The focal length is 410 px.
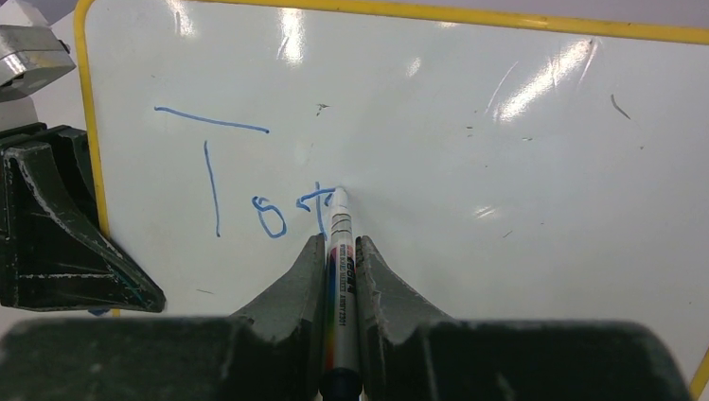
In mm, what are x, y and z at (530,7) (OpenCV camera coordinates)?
(222, -245, 515)

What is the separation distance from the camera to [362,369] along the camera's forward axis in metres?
0.087

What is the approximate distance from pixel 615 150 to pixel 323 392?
16.9 centimetres

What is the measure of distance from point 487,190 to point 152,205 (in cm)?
18.9

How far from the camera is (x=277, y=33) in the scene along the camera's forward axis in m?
0.192

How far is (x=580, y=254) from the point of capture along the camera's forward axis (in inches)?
7.87

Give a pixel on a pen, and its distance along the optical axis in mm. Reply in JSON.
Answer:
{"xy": [339, 222], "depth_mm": 159}

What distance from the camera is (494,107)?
0.608ft

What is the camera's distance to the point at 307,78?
0.197m

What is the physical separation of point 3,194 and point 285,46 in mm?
170

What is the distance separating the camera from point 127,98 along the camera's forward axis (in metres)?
0.219

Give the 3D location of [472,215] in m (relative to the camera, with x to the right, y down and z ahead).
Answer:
(0.059, 0.007, 0.204)

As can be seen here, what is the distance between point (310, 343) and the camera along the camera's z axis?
0.073m

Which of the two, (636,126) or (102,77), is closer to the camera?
(636,126)

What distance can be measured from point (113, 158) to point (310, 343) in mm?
216

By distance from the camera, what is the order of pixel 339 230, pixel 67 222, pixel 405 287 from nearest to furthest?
1. pixel 405 287
2. pixel 339 230
3. pixel 67 222

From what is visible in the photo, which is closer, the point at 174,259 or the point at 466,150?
the point at 466,150

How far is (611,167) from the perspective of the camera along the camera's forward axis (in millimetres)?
185
